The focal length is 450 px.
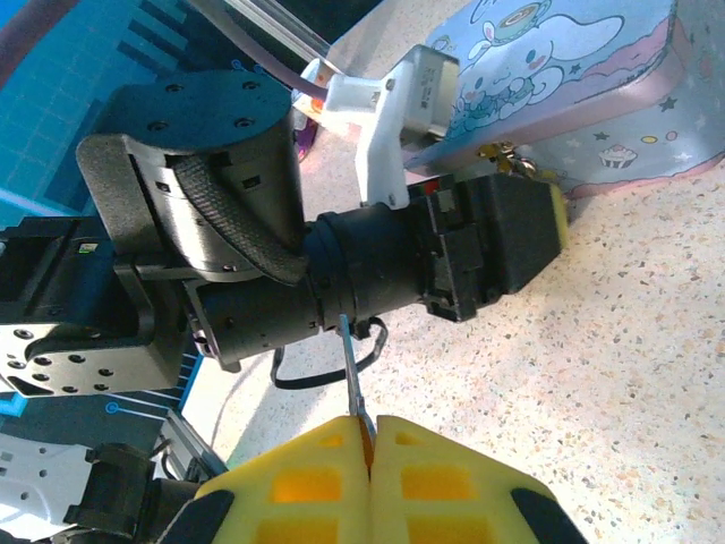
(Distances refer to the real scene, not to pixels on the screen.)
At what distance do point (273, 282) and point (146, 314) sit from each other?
0.050 meters

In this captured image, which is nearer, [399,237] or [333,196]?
[399,237]

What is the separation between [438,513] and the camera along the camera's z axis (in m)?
0.059

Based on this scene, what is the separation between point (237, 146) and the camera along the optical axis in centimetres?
13.1

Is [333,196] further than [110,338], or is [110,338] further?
[333,196]

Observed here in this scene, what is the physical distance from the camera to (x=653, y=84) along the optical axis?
0.559 ft

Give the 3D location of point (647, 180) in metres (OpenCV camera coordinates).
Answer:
(0.146, -0.049, 0.226)

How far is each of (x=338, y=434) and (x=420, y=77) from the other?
0.179 m

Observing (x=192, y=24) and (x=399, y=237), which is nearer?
(x=399, y=237)

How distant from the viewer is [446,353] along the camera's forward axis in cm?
29.7

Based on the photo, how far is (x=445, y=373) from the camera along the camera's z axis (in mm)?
290

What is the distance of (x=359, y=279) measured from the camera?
0.198 meters

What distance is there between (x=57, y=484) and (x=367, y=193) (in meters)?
0.354

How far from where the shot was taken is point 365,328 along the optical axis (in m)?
0.219

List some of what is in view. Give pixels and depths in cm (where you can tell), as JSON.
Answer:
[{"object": "tin", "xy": [565, 79], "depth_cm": 19.9}, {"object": "key", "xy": [352, 367]}]

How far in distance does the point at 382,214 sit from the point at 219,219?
0.089m

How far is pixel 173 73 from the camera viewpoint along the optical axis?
75.3cm

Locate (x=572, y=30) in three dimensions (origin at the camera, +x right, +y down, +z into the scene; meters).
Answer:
(0.098, -0.116, 0.207)
